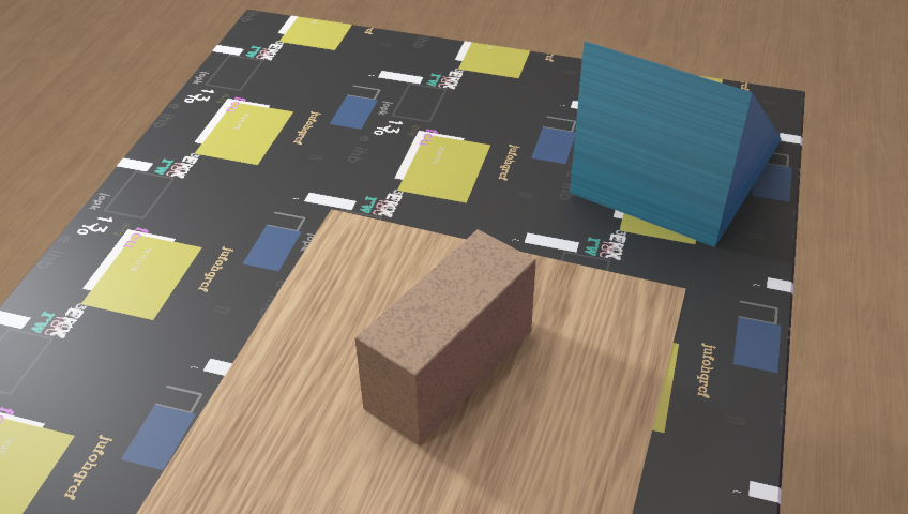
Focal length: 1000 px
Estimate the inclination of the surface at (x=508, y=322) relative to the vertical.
About 0°.

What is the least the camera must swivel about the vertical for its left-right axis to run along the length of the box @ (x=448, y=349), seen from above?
About 52°.

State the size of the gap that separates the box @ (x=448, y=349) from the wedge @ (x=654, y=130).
About 14.5 cm.

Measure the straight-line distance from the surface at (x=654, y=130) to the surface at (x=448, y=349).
About 24.6 cm.

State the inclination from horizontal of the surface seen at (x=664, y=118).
About 90°.

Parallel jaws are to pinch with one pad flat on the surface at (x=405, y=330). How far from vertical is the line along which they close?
About 0°.

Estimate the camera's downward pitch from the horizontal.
About 44°.

